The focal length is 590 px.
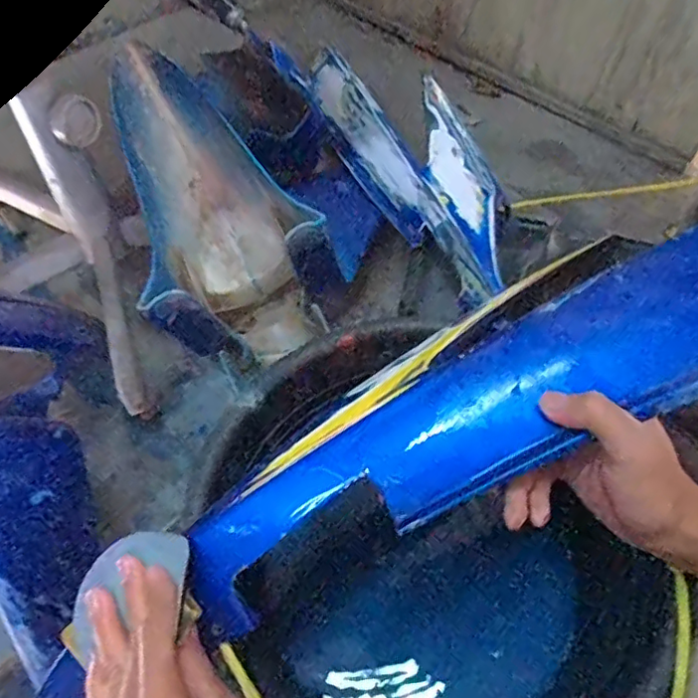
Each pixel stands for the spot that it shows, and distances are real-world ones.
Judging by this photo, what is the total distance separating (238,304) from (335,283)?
14.2cm

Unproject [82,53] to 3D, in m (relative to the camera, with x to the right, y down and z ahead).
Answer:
(-0.293, -0.324, 0.645)

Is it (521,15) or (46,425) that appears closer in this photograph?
(46,425)

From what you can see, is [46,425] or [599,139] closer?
[46,425]

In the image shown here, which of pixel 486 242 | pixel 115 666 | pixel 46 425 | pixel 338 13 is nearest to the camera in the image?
pixel 115 666

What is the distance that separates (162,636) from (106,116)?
23.06 inches

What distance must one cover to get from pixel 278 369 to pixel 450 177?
413 millimetres

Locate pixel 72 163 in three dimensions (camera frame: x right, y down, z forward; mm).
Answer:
(-315, -211, 669)

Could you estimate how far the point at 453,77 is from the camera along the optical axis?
1.196 m

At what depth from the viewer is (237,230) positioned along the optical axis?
75.4 centimetres

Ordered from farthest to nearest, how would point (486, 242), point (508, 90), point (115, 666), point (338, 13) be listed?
1. point (338, 13)
2. point (508, 90)
3. point (486, 242)
4. point (115, 666)

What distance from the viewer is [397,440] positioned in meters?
0.362

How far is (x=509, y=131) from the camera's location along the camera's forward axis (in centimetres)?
116.4

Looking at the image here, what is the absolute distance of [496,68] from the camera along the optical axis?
1.123 meters

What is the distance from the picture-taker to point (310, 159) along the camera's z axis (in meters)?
0.941

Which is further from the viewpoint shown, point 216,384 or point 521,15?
point 521,15

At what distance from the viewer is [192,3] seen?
1304 mm

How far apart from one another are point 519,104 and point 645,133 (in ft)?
0.829

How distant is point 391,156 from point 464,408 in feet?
1.734

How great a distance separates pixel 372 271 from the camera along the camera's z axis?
0.825 m

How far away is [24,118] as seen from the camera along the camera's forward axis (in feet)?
2.057

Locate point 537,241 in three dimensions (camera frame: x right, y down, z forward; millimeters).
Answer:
(278, -159, 868)

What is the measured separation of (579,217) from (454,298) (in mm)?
280
